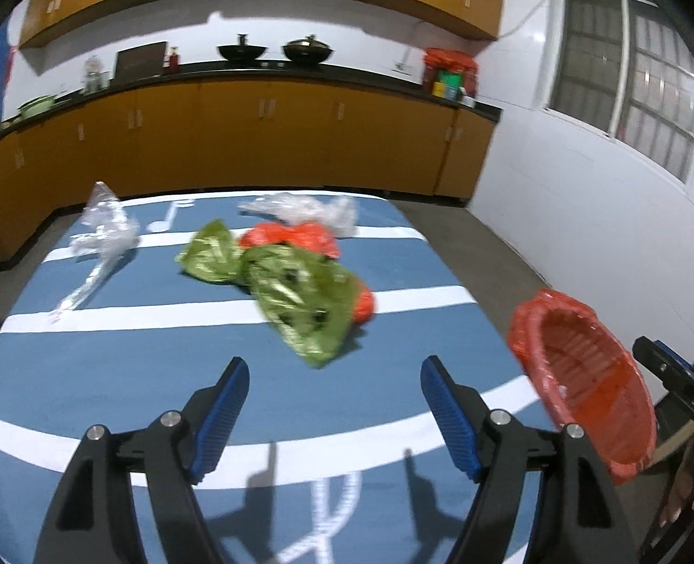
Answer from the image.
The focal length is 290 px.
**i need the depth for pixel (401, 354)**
21.9 cm

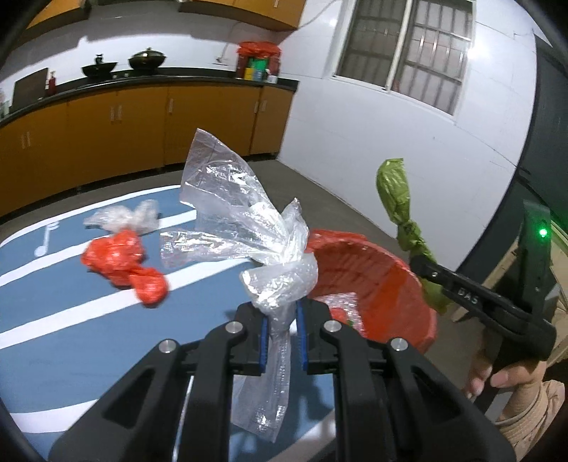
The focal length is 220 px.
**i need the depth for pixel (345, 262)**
45.5 cm

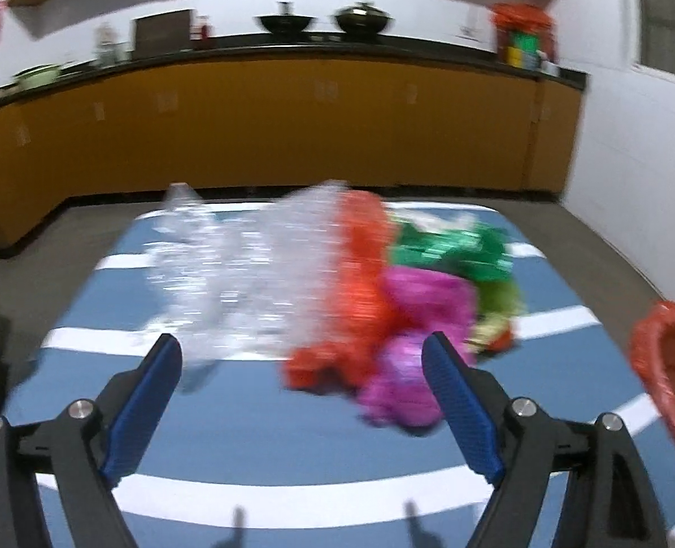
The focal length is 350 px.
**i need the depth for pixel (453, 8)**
164.0 cm

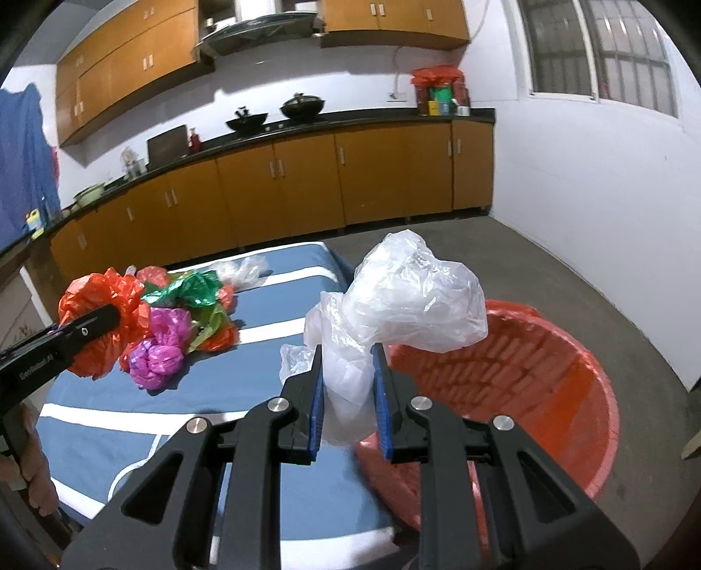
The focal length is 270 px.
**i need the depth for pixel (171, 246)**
164.1 cm

